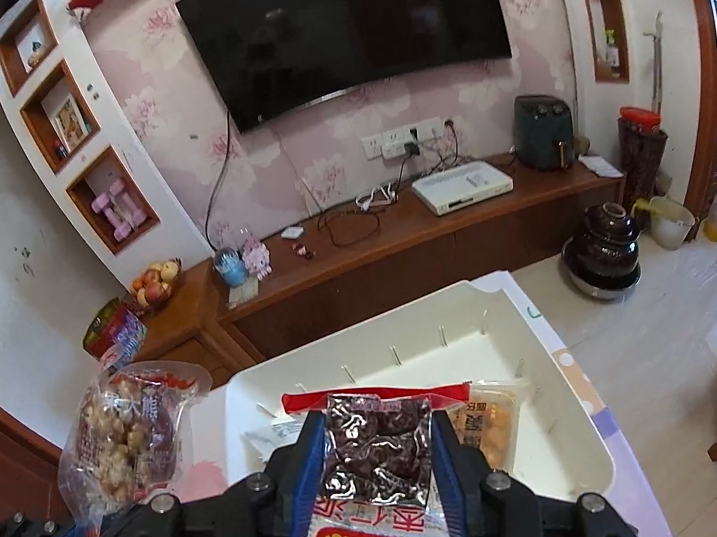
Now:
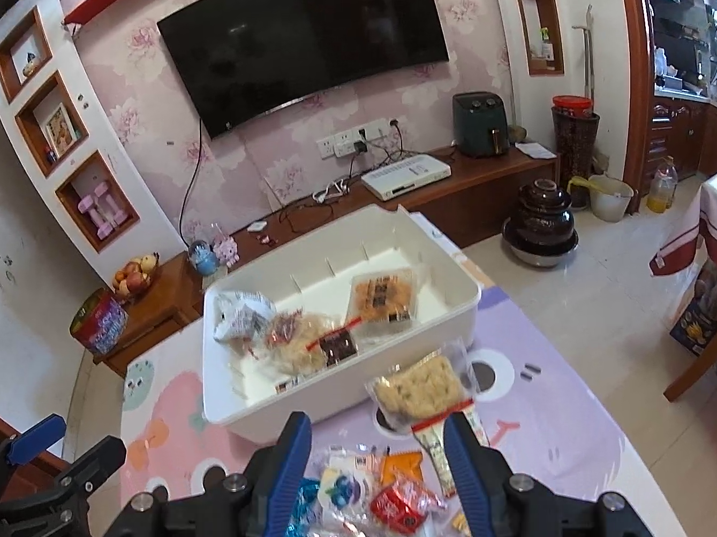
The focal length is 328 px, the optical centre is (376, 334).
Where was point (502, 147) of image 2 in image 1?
[567, 160]
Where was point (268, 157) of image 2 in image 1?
[306, 155]
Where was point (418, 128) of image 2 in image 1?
[475, 130]
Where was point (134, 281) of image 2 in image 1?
[152, 292]
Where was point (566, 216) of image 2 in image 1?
[632, 247]
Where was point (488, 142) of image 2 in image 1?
[553, 155]
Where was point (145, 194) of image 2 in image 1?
[165, 194]
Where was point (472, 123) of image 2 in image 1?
[536, 132]
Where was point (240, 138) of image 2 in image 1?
[274, 133]
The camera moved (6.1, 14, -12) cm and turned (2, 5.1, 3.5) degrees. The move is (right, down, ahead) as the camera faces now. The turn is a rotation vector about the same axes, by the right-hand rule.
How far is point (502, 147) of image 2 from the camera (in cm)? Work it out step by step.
Match in image 1: (567, 160)
Lens distortion: too large to triangulate
Estimated depth ~ 120.6 cm
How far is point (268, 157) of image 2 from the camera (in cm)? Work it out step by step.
Match in image 1: (306, 155)
Lens distortion: too large to triangulate
Estimated depth ~ 119.5 cm
